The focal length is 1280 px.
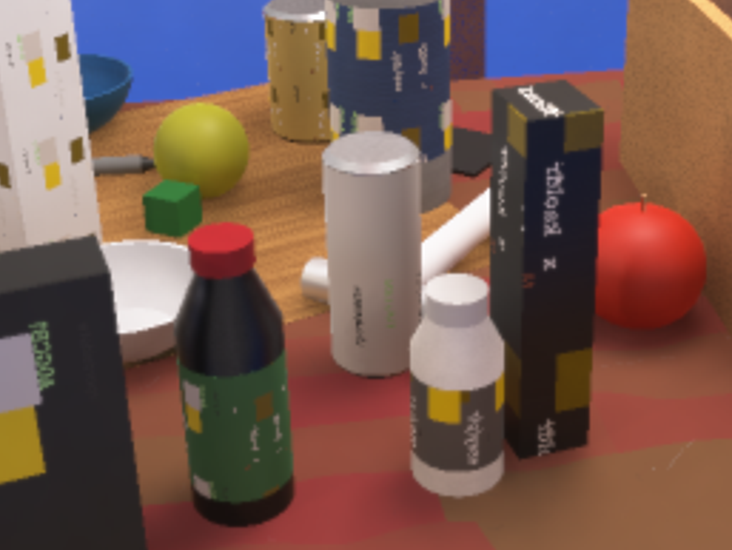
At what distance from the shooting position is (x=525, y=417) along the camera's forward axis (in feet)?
2.141

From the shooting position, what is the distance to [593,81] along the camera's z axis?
1149 mm

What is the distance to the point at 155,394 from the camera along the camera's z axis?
72.8 cm

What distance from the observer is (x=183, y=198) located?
891mm

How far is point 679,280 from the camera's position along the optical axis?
73.3cm

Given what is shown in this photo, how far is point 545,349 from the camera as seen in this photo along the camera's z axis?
2.087 feet

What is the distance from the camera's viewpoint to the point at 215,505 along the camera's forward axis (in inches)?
24.53

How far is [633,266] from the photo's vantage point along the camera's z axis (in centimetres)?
73.0
